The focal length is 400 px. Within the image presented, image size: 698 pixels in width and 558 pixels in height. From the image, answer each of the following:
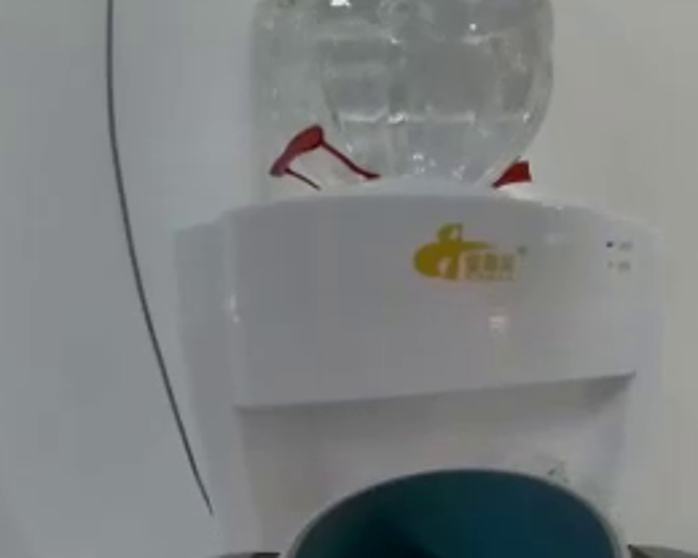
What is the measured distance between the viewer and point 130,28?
0.45 m

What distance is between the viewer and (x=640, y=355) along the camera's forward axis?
0.21 metres

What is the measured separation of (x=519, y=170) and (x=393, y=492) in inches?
13.14

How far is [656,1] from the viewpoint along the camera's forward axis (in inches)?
19.41

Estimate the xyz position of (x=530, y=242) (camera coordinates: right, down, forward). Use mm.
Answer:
(97, -22, 207)

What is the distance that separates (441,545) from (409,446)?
0.542 feet

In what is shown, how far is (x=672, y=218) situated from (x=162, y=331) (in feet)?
2.43

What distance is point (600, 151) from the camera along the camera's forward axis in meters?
0.50

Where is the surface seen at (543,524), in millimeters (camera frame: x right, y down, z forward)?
(45, 59, 78)

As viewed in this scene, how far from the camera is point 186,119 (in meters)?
0.46

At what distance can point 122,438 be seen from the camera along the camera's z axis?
0.47m

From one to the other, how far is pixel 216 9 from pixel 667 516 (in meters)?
1.11

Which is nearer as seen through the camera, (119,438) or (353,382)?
(353,382)

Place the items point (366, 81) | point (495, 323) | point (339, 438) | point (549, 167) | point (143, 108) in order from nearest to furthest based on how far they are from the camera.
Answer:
point (495, 323) → point (339, 438) → point (366, 81) → point (143, 108) → point (549, 167)

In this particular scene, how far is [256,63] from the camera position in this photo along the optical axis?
462 mm

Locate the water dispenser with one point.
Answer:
(422, 360)

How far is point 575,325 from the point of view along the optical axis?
0.21m

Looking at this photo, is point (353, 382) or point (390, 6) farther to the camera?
point (390, 6)
